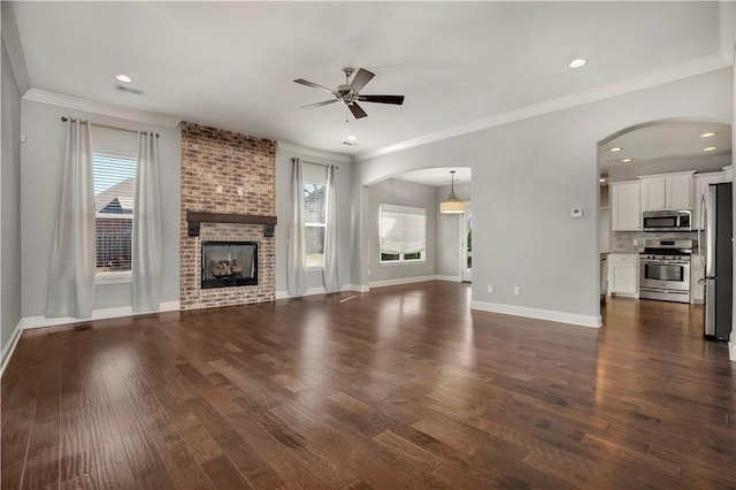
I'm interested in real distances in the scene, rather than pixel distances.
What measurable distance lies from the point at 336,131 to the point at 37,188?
4.30m

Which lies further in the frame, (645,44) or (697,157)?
(697,157)

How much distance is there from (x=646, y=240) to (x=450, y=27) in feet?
23.3

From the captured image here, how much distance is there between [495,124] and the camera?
217 inches

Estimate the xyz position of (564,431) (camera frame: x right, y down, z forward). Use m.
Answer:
(1.15, 1.10, 2.05)

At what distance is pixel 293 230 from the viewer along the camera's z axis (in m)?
7.05

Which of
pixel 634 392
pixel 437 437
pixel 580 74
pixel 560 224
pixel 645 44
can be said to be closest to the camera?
pixel 437 437

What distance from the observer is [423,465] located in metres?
1.74

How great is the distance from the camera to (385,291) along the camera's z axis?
8117 millimetres

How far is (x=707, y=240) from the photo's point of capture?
401cm

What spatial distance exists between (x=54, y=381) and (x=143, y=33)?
3130mm

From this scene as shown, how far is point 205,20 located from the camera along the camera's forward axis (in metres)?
3.05

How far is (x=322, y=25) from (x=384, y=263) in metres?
6.66

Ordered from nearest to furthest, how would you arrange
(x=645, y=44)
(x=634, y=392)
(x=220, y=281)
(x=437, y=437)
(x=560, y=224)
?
(x=437, y=437)
(x=634, y=392)
(x=645, y=44)
(x=560, y=224)
(x=220, y=281)

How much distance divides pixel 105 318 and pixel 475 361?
202 inches

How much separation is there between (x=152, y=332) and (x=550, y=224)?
547 cm

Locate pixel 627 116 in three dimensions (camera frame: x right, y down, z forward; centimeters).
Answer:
(318, -157, 428)

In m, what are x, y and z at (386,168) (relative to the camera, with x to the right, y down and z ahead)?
(0.40, -1.62, 7.40)

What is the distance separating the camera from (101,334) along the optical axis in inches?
168

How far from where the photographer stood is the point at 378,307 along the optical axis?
6066 millimetres

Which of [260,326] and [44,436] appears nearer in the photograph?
[44,436]

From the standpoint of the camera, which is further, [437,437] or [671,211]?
[671,211]

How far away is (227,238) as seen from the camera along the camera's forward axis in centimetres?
628
